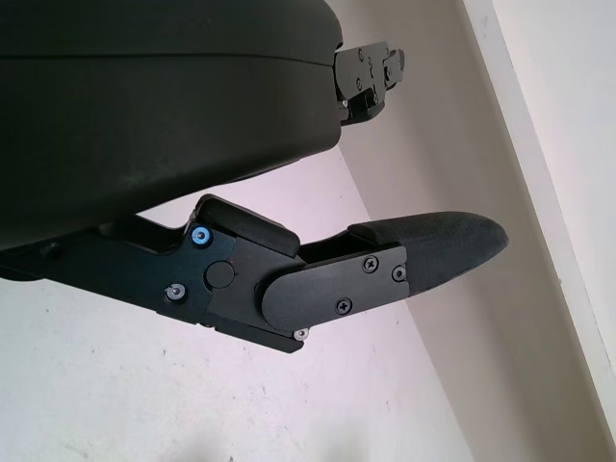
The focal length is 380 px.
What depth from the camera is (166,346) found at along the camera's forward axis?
218mm

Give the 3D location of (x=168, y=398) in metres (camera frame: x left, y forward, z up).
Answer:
(0.077, 0.209, -0.096)

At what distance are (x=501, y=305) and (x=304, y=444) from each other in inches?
14.94

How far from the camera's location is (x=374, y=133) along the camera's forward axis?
53.4 cm

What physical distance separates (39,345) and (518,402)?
25.68 inches

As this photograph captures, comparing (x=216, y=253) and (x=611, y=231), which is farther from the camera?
(x=611, y=231)

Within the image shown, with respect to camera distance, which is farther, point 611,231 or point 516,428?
point 516,428

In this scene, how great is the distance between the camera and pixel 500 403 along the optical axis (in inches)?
23.35

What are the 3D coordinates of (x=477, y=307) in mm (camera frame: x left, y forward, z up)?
(-250, 550, -117)

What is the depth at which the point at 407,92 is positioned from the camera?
490 mm

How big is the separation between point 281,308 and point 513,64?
45.2 cm

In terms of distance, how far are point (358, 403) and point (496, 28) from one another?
41.3 cm

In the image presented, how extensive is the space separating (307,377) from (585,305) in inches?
14.42

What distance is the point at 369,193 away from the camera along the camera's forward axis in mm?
569

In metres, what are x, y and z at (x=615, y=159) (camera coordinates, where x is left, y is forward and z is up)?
(-0.347, 0.421, 0.077)

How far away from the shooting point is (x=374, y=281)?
0.086 metres

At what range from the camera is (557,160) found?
433mm

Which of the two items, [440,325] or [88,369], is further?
[440,325]

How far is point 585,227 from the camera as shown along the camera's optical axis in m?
0.448

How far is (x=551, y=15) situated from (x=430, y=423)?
505 millimetres

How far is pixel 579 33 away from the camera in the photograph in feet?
1.304

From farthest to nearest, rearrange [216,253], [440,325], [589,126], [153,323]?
[440,325]
[589,126]
[153,323]
[216,253]

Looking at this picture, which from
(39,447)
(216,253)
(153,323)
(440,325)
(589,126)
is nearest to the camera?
(216,253)
